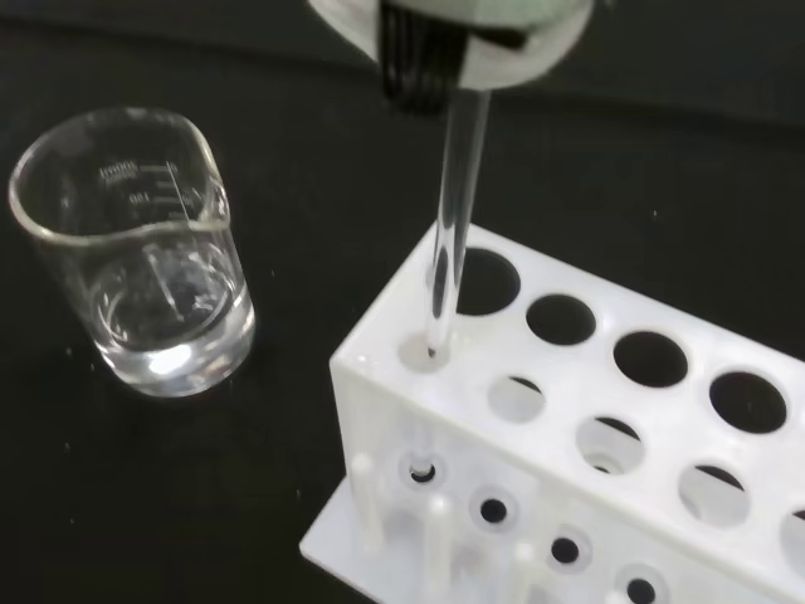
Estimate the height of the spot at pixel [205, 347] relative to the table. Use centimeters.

2.6

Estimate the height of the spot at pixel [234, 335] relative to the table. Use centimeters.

1.9

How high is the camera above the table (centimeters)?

28.2

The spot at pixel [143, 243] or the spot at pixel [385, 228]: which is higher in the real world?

spot at pixel [143, 243]

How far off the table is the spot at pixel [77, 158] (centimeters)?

8.5

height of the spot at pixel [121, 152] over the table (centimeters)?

8.1

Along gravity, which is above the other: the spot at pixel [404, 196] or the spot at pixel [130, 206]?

spot at pixel [130, 206]

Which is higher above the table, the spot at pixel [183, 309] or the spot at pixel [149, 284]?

spot at pixel [149, 284]

